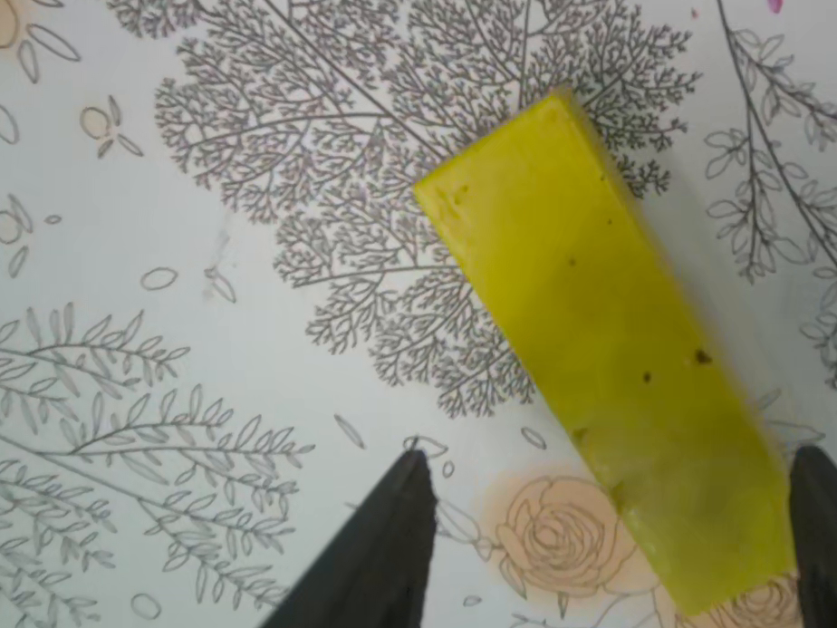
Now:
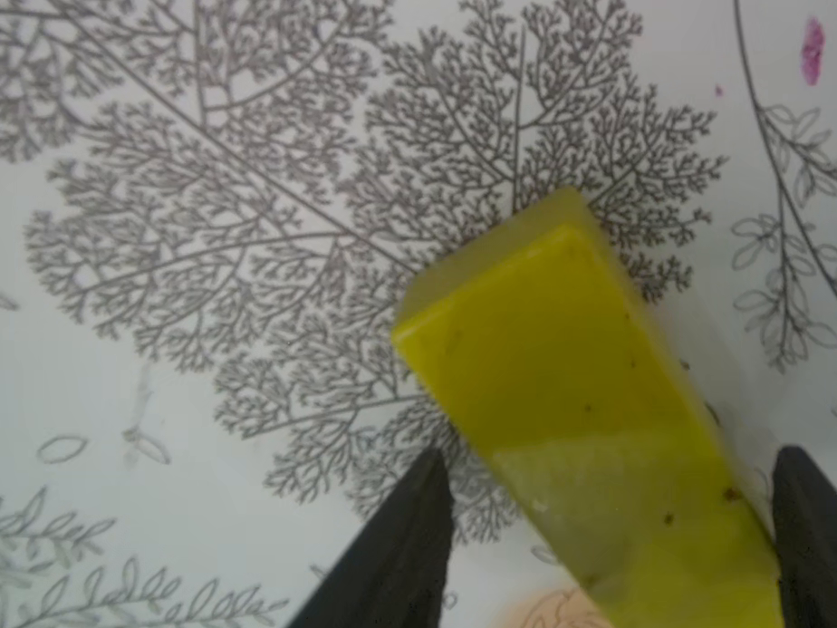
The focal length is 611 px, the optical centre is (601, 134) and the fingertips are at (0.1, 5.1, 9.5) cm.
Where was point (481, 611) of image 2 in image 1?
[474, 486]
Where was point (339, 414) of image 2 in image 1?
[369, 275]
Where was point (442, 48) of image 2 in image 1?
out of view
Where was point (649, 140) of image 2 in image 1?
[634, 53]
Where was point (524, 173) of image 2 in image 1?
[529, 75]
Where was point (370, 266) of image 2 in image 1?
[403, 145]
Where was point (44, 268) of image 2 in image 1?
[165, 124]
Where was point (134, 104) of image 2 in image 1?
out of view
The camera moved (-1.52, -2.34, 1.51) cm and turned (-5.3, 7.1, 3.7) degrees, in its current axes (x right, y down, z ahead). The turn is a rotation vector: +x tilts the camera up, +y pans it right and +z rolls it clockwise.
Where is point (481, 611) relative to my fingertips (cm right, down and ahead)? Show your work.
In image 1: (474, 486)
Lens distortion: small
Corrected for the turn = (474, 486) rotated by (5.3, -7.1, -3.7) degrees = (422, 433)
Parallax in y = 433 - 611 = -178 px
Pixels from centre = 433 - 134 = 299 px
Depth = (focal length · move down - pixels from centre · move ahead) / parallax = (611 · (-2.34) - 299 · 1.51) / (-178) = (-1429.74 - 451.49) / (-178) = -1881.23 / (-178) = 10.6 cm
Right of the camera ≈ -2.1 cm
Down from the camera ≈ 7.7 cm
Offset = (right, down, depth) - fingertips = (-2.1, 7.7, 10.6) - (0.1, 5.1, 9.5) = (-2.2, 2.6, 1.1) cm
Between the fingers? no
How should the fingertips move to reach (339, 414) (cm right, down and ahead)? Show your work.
In image 1: (369, 275)
Lens distortion: small
Corrected for the turn = (369, 275) rotated by (5.3, -7.1, -3.7) degrees = (291, 240)
Parallax in y = 240 - 414 = -174 px
Pixels from centre = 240 - 134 = 106 px
Depth = (focal length · move down - pixels from centre · move ahead) / parallax = (611 · (-2.34) - 106 · 1.51) / (-174) = (-1429.74 - 160.06) / (-174) = -1589.8 / (-174) = 9.1 cm
Right of the camera ≈ -3.9 cm
Down from the camera ≈ 3.9 cm
Offset = (right, down, depth) - fingertips = (-3.9, 3.9, 9.1) - (0.1, 5.1, 9.5) = (-4.0, -1.2, -0.4) cm
Between the fingers? maybe
